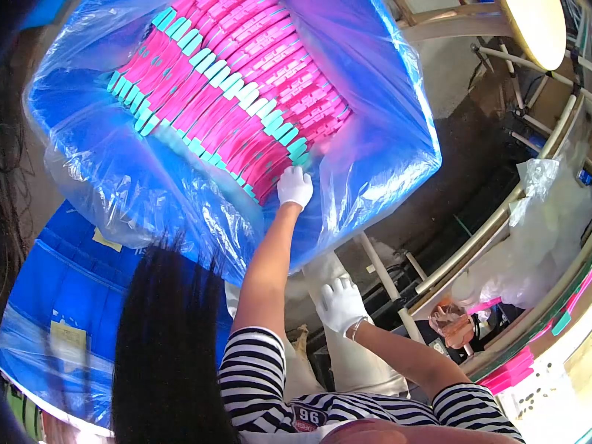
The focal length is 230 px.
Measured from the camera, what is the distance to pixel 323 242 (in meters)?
0.464

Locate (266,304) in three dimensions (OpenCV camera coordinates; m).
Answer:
(-0.044, 0.120, 0.320)

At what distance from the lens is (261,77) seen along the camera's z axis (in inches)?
19.35

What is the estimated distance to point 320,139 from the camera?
59.4 centimetres

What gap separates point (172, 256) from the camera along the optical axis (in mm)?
415

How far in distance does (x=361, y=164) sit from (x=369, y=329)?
0.328 metres

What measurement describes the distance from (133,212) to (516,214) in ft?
2.619

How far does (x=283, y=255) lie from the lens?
415 millimetres

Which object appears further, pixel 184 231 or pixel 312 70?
pixel 312 70

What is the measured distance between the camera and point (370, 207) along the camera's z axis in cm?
42.4

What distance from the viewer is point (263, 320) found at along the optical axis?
12.03 inches

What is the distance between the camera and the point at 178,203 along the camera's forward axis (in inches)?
16.08

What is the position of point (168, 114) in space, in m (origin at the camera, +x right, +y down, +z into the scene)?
(-0.326, -0.270, 0.466)

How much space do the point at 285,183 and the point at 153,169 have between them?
317 mm

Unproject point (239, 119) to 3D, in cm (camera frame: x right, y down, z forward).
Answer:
(-15.1, -26.7, 54.5)

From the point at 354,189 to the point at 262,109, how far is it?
0.308 m

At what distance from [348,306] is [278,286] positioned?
183mm

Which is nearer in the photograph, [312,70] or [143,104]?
[143,104]

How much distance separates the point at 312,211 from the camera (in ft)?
1.751

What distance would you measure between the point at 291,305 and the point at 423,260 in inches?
35.69
